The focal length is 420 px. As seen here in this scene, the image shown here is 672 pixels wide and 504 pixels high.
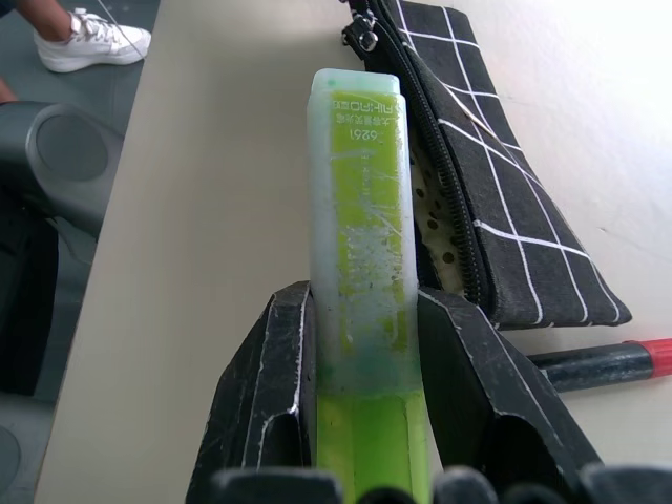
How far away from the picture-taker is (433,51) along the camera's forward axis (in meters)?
0.228

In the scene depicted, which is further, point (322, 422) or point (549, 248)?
point (549, 248)

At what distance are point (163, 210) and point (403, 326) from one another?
0.457 feet

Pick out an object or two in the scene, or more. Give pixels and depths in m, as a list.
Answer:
- red marker [601,362]: 0.176 m
- light green highlighter [357,200]: 0.096 m

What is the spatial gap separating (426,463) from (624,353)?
0.142 metres

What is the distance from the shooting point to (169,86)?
21.5cm

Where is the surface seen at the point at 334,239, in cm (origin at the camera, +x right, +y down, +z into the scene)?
(0.1, -0.3, 9.4)

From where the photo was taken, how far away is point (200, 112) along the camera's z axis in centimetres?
21.1

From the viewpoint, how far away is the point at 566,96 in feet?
0.865

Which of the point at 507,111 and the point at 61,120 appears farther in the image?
the point at 61,120

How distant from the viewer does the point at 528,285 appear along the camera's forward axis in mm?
149

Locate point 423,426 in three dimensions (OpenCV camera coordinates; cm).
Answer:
(2.0, 3.8, 9.0)

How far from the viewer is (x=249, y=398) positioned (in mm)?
60

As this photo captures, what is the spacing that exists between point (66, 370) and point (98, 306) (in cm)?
2.7

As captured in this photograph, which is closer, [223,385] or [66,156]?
[223,385]

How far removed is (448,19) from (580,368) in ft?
0.677

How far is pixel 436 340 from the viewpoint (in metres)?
0.082

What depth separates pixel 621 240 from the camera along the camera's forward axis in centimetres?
22.6
